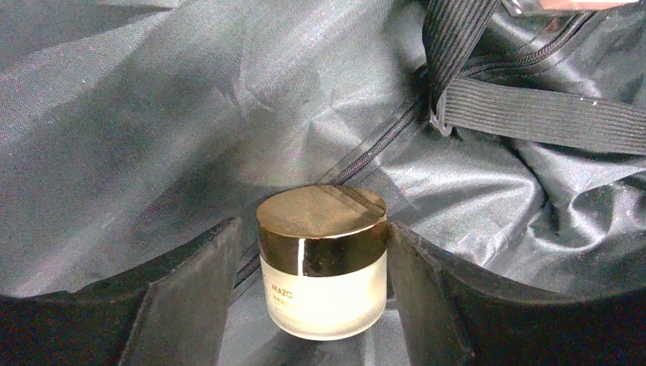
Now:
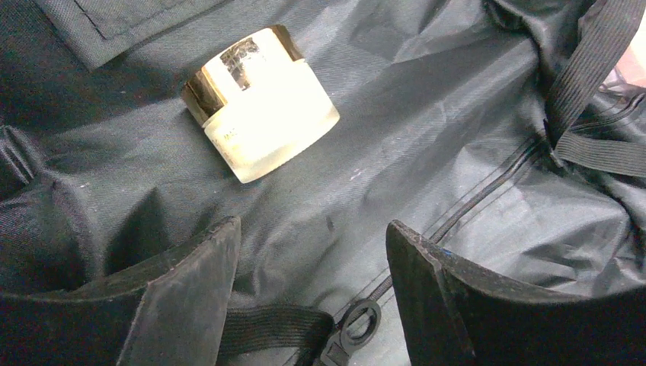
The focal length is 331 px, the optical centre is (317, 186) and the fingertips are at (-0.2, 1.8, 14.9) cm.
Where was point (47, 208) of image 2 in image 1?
out of view
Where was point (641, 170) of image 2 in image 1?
[562, 134]
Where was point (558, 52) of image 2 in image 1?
out of view
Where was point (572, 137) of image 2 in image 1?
[470, 87]
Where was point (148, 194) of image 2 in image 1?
out of view
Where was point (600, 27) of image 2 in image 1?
out of view
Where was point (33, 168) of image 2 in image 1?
out of view
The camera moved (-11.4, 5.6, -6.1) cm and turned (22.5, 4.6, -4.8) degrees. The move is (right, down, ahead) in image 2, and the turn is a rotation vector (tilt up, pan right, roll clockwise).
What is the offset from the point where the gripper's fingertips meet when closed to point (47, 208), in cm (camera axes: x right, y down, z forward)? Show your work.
Same point in image 1: out of view, so can't triangulate
Depth ≈ 13.1 cm
Right of the camera ≈ -10.9 cm
Down from the camera ≈ 0.9 cm
From the fingertips = (right, down, depth) − fingertips = (-10.9, 0.9, 13.1) − (-0.2, 1.8, 14.9) = (-10.7, -0.9, -1.8) cm
Would closing now pinch that exact spot? no
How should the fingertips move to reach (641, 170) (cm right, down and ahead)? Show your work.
Same point in image 1: (562, 134)
Lens distortion: small
Corrected for the turn = (562, 134) rotated by (-22.5, -4.6, 4.8) degrees = (527, 285)
Parallax in y = 285 − 170 = 115 px
Pixels from centre = 285 − 186 = 99 px
Depth = (focal length × move down − pixels from centre × move ahead) / parallax = (331 × 5.6 − 99 × (-6.1)) / 115 = (1853.6 − (-603.9)) / 115 = 2457.5 / 115 = 21.4 cm
Right of the camera ≈ 21.4 cm
Down from the camera ≈ -1.0 cm
From the fingertips = (right, down, depth) − fingertips = (21.4, -1.0, 21.4) − (-0.2, 1.8, 14.9) = (21.6, -2.8, 6.5) cm
Would closing now pinch that exact spot? no
